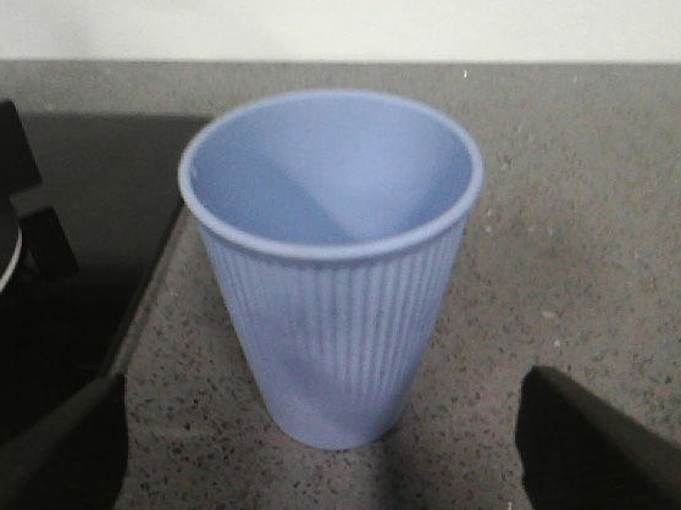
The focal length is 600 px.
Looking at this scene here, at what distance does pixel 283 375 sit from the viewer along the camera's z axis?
0.603ft

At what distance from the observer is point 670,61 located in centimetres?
47.5

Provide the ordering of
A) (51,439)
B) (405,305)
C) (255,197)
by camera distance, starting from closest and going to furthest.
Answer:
(51,439) → (405,305) → (255,197)

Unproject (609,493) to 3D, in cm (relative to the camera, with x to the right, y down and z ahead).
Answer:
(3.8, 3.4, 8.6)

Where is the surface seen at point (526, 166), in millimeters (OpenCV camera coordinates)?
(111, -53, 362)

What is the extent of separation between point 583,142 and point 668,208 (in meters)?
0.075

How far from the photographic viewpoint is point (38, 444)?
86mm

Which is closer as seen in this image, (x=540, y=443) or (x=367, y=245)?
(x=540, y=443)

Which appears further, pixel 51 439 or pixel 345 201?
pixel 345 201

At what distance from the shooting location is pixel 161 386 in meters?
0.239

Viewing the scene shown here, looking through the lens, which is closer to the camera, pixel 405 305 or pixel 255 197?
pixel 405 305

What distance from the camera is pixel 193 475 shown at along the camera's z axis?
8.27 inches

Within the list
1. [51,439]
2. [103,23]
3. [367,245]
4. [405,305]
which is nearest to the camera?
[51,439]

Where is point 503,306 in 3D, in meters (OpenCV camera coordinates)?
(0.074, 0.023, 0.272)

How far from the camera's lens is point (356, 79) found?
1.463 ft

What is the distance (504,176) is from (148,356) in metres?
0.224

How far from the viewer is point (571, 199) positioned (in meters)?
0.336

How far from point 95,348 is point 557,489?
0.665ft

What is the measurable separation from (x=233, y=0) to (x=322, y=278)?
14.77 inches

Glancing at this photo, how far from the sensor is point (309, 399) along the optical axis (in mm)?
190

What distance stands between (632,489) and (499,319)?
19.0cm

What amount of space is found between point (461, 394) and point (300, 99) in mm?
128

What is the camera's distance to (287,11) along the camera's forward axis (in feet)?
1.506
